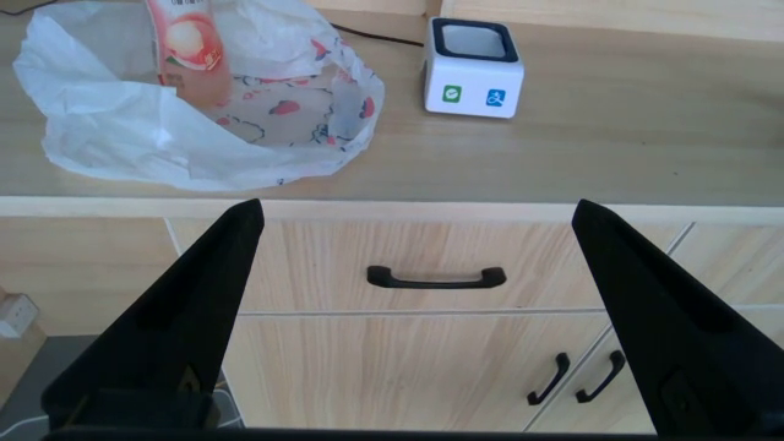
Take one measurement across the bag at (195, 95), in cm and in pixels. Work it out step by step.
Physical size ≈ 25.5 cm
Endpoints: (28, 95), (385, 95)
Size in the image = 385 - 28 = 357 px
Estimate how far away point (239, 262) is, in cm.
11.0
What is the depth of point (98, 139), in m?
0.230
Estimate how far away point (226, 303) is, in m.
0.101
